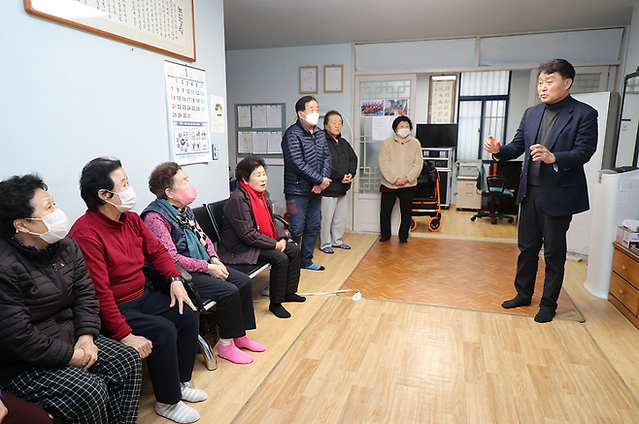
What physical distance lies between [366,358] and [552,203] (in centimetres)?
168

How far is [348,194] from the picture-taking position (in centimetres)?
588

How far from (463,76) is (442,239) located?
4.64m

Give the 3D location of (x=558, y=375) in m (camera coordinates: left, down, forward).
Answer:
(-1.37, 0.93, 2.38)

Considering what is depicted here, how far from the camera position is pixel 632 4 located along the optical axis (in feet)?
13.6

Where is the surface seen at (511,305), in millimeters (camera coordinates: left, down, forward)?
(-1517, 737, 3297)

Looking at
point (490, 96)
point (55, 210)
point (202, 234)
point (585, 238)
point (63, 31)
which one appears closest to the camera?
point (55, 210)

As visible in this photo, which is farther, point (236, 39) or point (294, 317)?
point (236, 39)

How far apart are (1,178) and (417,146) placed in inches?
175

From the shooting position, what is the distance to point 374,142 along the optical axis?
19.3 ft

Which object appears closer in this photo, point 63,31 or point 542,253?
point 63,31

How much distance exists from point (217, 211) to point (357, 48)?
3.53m

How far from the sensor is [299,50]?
5.88 m

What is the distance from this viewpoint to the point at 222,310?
8.02 feet

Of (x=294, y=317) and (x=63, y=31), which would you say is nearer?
(x=63, y=31)

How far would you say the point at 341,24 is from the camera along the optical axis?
4.80 metres

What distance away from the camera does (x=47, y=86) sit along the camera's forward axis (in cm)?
210

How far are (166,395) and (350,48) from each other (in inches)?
197

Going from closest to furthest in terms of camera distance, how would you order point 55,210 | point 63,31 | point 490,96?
point 55,210 < point 63,31 < point 490,96

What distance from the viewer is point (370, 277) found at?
4.10m

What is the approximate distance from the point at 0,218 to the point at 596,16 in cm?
553

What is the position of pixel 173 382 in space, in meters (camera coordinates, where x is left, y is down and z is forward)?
(0.69, 0.81, 1.97)

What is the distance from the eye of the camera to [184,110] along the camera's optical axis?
318 centimetres
